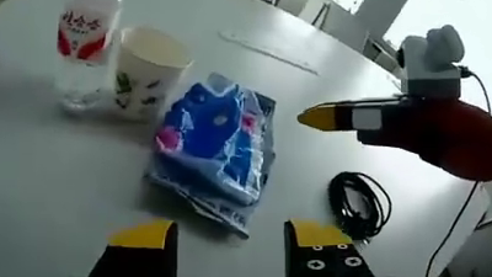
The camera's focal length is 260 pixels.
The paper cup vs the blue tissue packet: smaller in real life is the paper cup.
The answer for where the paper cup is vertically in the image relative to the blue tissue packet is up.
